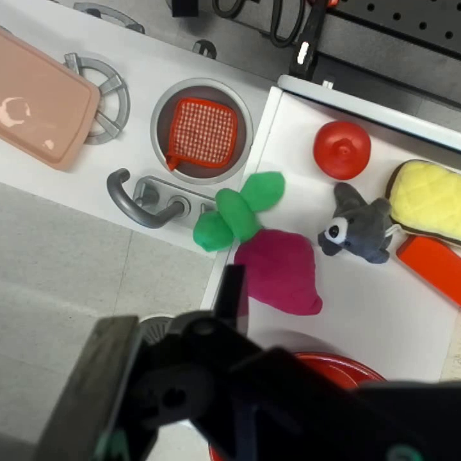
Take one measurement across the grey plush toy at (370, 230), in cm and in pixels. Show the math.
True size ≈ 4.1 cm
Opposite edges: (333, 218), (391, 237)
Size in the image = sqrt((391 - 333)^2 + (237 - 218)^2) = 61 px
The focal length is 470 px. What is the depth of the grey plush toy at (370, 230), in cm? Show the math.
Distance = focal length * true size / size in the image = 470 * 4.1 / 61 = 31.6 cm
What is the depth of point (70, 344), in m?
1.375
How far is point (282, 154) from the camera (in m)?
0.359
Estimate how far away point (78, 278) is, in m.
1.324
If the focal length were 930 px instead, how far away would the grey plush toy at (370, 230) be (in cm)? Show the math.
Distance = focal length * true size / size in the image = 930 * 4.1 / 61 = 62.5 cm
